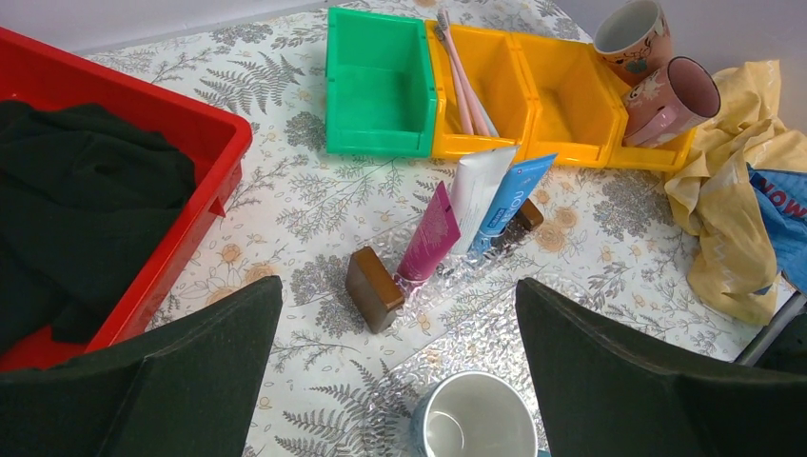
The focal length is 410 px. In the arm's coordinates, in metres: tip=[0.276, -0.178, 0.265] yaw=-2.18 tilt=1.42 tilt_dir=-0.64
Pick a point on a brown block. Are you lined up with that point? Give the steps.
Brown block: pixel (374, 290)
Where the gripper would land if it went straight down: (347, 398)
Error right in the image ≈ 0.011 m
Error up in the image ≈ 0.072 m
Image right, in the arm's axes = (cos(yaw), sin(yaw)) = (cos(-2.18), sin(-2.18)) = (-0.572, -0.820)
Image up, in the arm's axes = (-sin(yaw), cos(yaw)) = (0.820, -0.572)
Move = error right × image right + error up × image up = 0.011 × (-0.572, -0.820) + 0.072 × (0.820, -0.572) = (0.053, -0.050) m
Goal = tip + move = (0.276, -0.178) + (0.053, -0.050) = (0.329, -0.228) m
Length of the move = √(0.053² + (-0.050)²) = 0.073 m
Lined up (within 0.02 m)? 0.073 ≥ 0.02, so no
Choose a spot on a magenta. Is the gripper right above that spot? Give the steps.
Magenta: pixel (435, 237)
Where the gripper would land if it went straight down: (347, 398)
Error right in the image ≈ 0.048 m
Error up in the image ≈ 0.093 m
Image right, in the arm's axes = (cos(yaw), sin(yaw)) = (cos(-2.18), sin(-2.18)) = (-0.572, -0.820)
Image up, in the arm's axes = (-sin(yaw), cos(yaw)) = (0.820, -0.572)
Move = error right × image right + error up × image up = 0.048 × (-0.572, -0.820) + 0.093 × (0.820, -0.572) = (0.049, -0.093) m
Goal = tip + move = (0.276, -0.178) + (0.049, -0.093) = (0.325, -0.271) m
Length of the move = √(0.049² + (-0.093)²) = 0.105 m
Lined up (within 0.02 m)? 0.105 ≥ 0.02, so no
